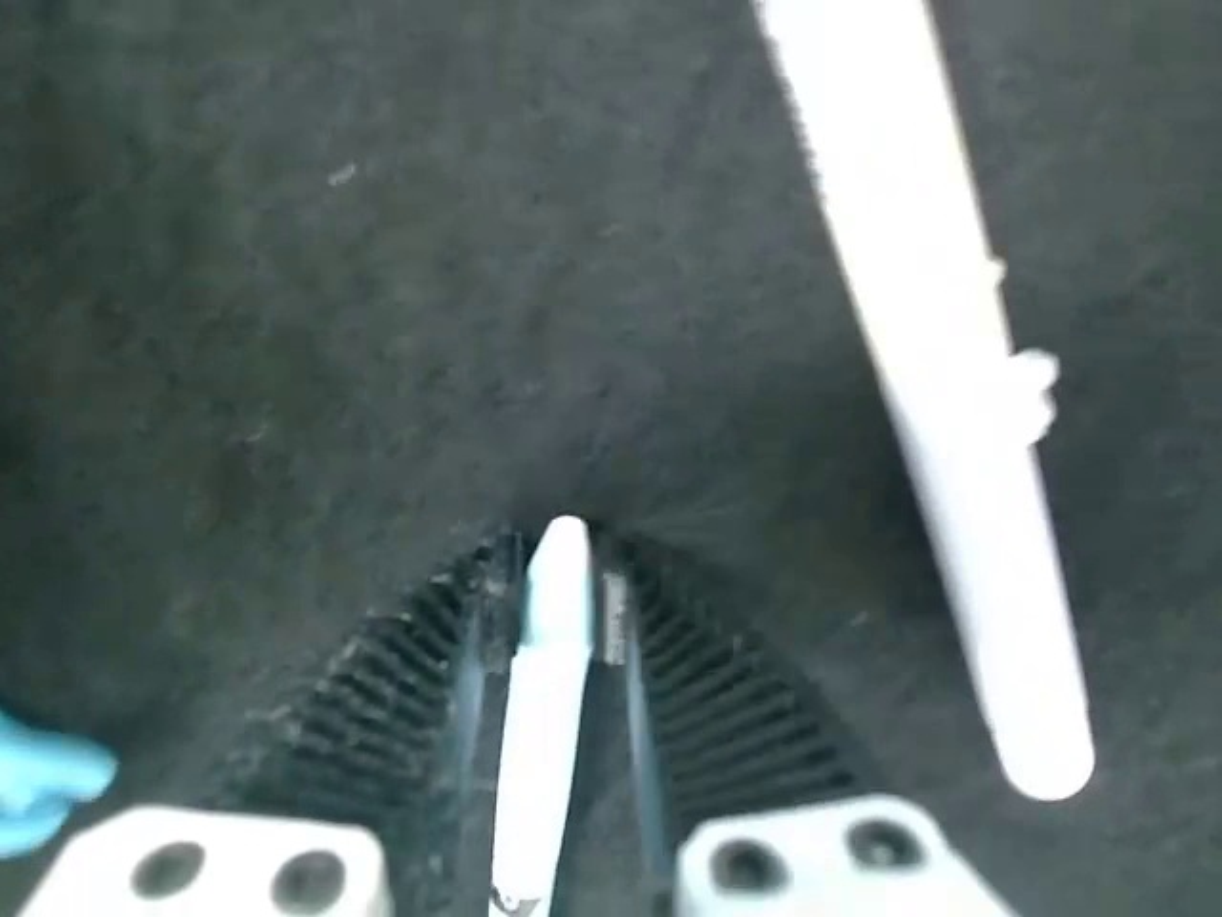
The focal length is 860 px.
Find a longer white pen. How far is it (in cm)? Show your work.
Location: (548, 667)
Edges: (507, 712), (579, 724)
Size in pixels = sqrt((579 - 507)^2 + (724 - 712)^2) = 73 px
Real size: about 1.1 cm
Depth = focal length * real size / size in pixels = 860 * 1.1 / 73 = 13.0 cm
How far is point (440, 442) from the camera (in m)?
0.12
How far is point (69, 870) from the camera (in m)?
0.07
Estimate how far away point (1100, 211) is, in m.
0.10
